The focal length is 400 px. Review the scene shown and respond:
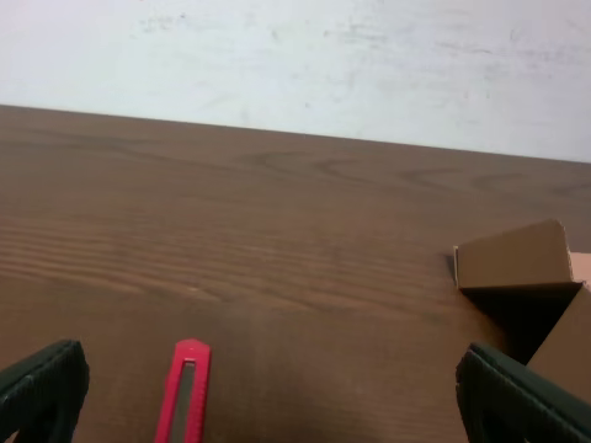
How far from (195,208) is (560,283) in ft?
1.027

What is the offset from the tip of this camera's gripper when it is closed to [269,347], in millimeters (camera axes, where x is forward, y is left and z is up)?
(188, 12, -56)

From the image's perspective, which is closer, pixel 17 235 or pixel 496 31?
pixel 17 235

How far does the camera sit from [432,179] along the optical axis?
1.715ft

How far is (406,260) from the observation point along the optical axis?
382 millimetres

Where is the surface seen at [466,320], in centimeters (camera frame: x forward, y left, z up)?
(32.7, -13.5, -7.9)

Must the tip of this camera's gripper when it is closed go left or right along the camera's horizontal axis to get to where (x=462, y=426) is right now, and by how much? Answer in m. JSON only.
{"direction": "right", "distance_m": 0.110}

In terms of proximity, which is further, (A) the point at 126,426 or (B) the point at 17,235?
(B) the point at 17,235

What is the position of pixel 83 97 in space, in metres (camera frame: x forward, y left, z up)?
(0.563, 0.311, 0.181)

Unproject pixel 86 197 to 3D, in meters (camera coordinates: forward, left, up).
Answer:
(0.405, 0.219, 0.025)

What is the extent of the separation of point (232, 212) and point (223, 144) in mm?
163

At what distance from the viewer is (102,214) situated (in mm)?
385

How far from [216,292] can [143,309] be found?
0.057 metres

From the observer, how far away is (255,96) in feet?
1.820

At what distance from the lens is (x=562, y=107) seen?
1.834ft

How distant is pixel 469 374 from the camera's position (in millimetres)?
94

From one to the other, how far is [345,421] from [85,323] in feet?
0.626

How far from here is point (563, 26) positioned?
0.502 metres

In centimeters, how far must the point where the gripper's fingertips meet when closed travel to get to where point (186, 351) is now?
18.5

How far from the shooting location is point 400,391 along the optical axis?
267 mm

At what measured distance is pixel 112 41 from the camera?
517 mm

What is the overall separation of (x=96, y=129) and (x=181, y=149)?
135 mm

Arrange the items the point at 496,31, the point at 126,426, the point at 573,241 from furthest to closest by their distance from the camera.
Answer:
the point at 496,31, the point at 573,241, the point at 126,426

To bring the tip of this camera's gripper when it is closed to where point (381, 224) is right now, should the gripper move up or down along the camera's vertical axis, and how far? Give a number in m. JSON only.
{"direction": "up", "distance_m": 0.031}

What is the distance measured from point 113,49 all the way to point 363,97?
34.6cm

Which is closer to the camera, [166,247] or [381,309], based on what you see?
[381,309]

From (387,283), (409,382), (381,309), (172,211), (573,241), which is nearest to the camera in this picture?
(409,382)
